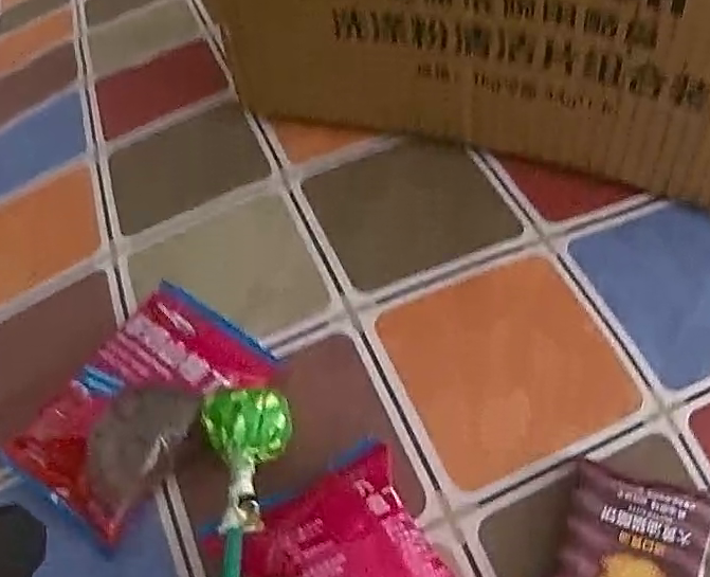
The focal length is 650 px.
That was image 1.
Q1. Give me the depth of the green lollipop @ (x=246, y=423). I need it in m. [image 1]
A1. 0.171 metres

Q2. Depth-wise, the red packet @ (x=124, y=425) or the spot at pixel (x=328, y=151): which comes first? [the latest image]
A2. The red packet @ (x=124, y=425)

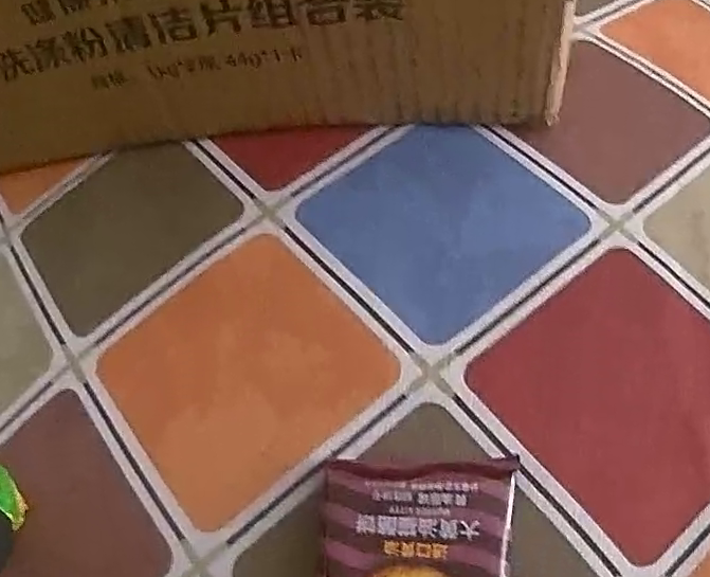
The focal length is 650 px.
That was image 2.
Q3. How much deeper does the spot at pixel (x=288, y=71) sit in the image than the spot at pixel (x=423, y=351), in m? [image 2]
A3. 0.028 metres

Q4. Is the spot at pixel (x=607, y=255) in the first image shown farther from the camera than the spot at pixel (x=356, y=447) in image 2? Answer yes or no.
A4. Yes

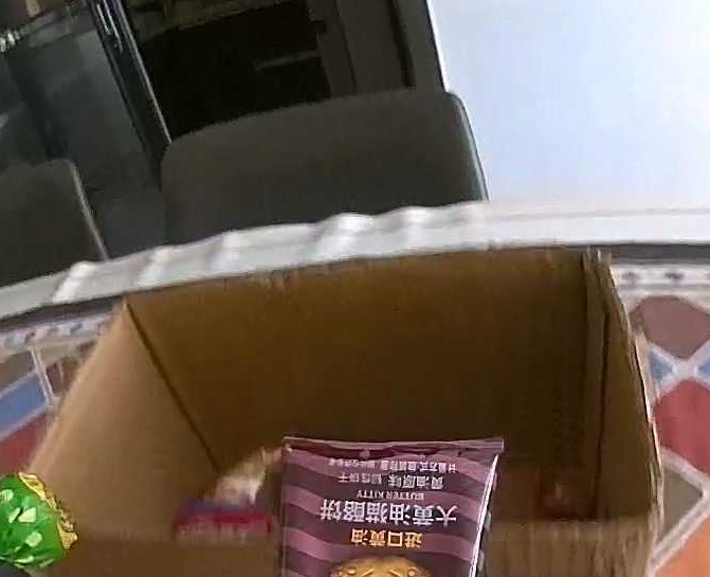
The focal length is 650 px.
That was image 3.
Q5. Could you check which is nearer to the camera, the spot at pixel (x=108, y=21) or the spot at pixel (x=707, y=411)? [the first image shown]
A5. The spot at pixel (x=707, y=411)

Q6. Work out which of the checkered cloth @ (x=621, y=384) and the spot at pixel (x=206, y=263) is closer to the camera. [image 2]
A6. The checkered cloth @ (x=621, y=384)

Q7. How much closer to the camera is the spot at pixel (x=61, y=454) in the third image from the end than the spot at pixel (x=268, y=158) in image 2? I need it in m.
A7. 0.034 metres

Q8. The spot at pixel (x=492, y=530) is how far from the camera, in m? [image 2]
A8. 0.130 metres

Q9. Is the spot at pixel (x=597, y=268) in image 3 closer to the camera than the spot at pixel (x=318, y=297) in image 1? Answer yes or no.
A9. No

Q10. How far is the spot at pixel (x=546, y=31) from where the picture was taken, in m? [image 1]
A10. 0.197 metres

